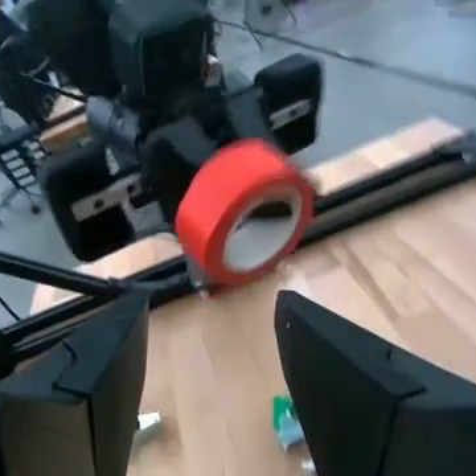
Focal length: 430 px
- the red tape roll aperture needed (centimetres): 5.9
